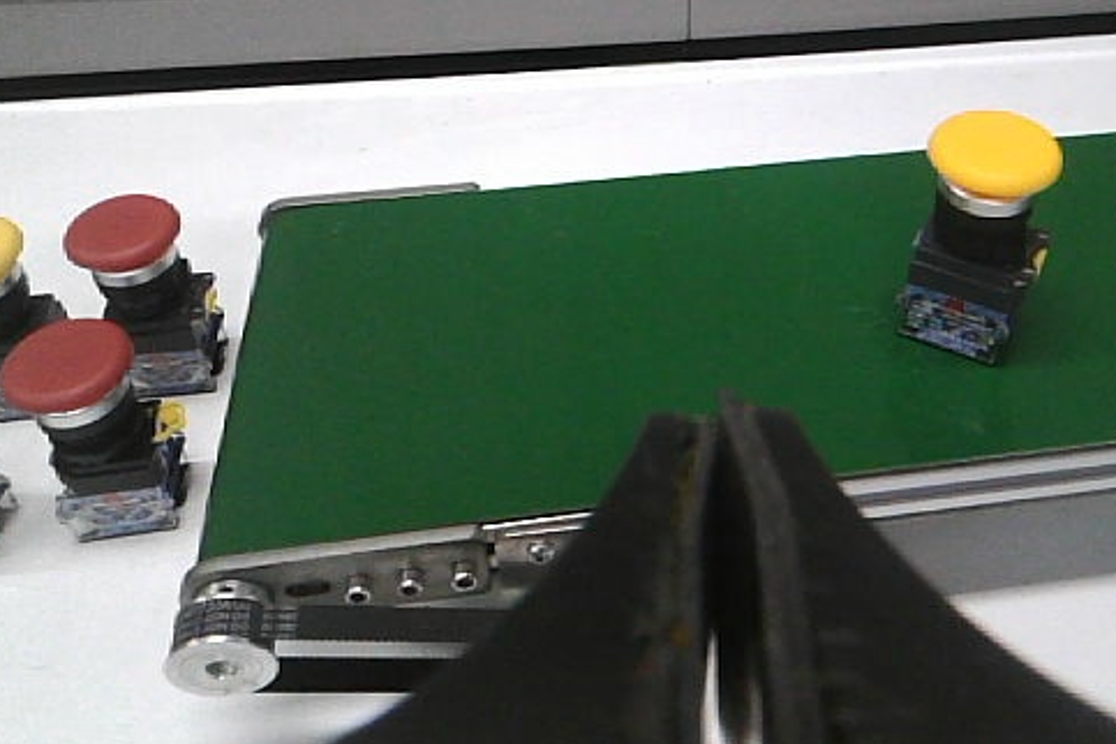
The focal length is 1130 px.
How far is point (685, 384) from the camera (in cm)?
35.8
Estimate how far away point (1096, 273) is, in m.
0.399
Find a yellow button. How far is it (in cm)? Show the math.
Position in the image: (1001, 155)
Opposite edges: (930, 154), (1061, 154)
Apparent size = 1061 − 930 = 131 px
Real size ≈ 3.8 cm
Depth = focal length × real size ÷ apparent size = 1130 × 3.8 ÷ 131 = 32.8 cm
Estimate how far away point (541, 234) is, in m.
0.411
